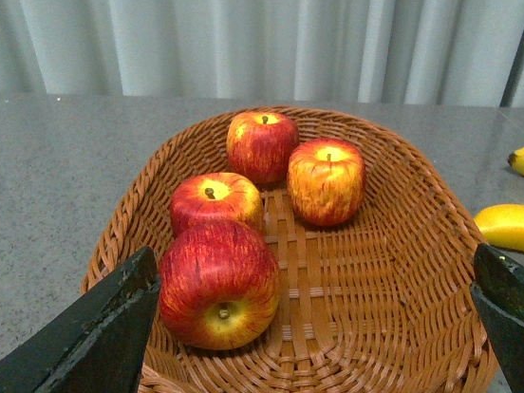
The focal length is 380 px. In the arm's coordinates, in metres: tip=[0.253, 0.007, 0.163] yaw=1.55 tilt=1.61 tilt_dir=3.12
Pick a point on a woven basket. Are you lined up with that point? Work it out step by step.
Woven basket: pixel (426, 193)
Spot straight below the gripper: below the picture
Gap right in the picture ~ 0.112 m
Gap up in the picture ~ 0.171 m
Picture right, in the arm's axes = (cos(yaw), sin(yaw)) = (cos(1.55), sin(1.55)) = (0.021, 1.000)
Picture up, in the arm's axes = (-sin(yaw), cos(yaw)) = (-1.000, 0.021)
Move = gap right * picture right + gap up * picture up = 0.112 * (0.021, 1.000) + 0.171 * (-1.000, 0.021) = (-0.169, 0.116) m
Target = tip + move = (0.253, 0.007) + (-0.169, 0.116) = (0.084, 0.123) m
Distance to move = sqrt((-0.169)**2 + 0.116**2) = 0.205 m
Lined up (within 0.02 m)? 0.205 >= 0.02, so no
